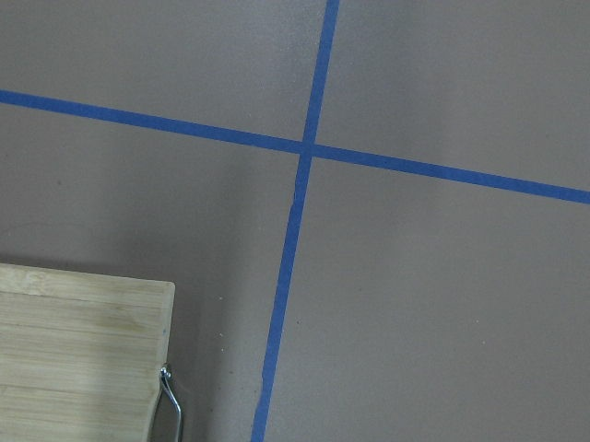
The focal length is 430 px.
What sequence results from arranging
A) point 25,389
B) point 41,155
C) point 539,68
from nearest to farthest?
point 25,389, point 41,155, point 539,68

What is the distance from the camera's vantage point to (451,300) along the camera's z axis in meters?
0.351

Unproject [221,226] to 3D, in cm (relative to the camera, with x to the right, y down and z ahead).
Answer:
(-5.9, 0.6, 34.3)

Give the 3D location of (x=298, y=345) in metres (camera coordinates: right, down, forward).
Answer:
(0.002, 0.102, 0.344)

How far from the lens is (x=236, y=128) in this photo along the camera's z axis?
346 millimetres

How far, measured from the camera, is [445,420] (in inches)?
13.71

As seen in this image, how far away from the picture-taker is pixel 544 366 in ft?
1.160

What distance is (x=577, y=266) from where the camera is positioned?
14.06 inches

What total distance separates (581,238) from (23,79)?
0.477 meters

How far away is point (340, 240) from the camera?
0.348 meters

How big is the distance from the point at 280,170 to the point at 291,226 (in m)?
0.046

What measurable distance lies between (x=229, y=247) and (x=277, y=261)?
4.1cm

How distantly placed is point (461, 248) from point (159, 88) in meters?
0.279

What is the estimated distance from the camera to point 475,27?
14.10 inches

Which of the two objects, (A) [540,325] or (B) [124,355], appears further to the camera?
(A) [540,325]

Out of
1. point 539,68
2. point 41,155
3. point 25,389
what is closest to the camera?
point 25,389

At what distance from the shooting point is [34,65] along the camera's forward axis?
0.339 metres

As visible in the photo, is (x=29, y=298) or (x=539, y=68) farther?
(x=539, y=68)

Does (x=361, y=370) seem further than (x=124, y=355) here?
Yes

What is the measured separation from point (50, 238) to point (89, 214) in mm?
36

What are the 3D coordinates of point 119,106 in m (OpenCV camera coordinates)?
(-0.141, -0.091, 0.342)

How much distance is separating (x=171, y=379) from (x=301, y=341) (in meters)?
0.107

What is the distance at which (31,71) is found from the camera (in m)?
0.339
